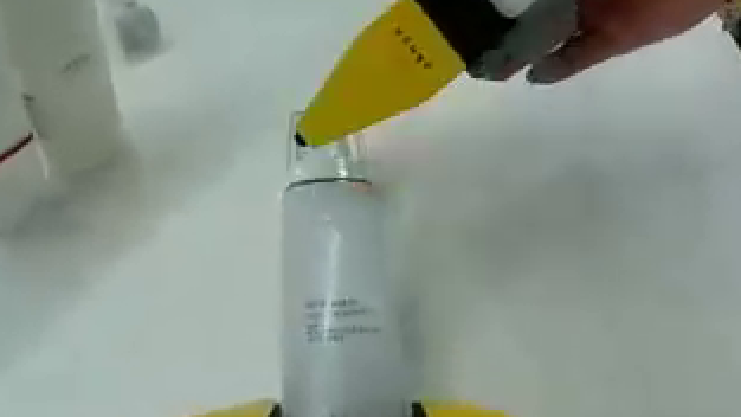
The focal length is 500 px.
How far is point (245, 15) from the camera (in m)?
0.378
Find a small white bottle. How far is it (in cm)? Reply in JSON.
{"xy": [349, 387], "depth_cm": 9.6}
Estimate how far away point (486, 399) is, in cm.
12.5
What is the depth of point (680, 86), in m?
0.293
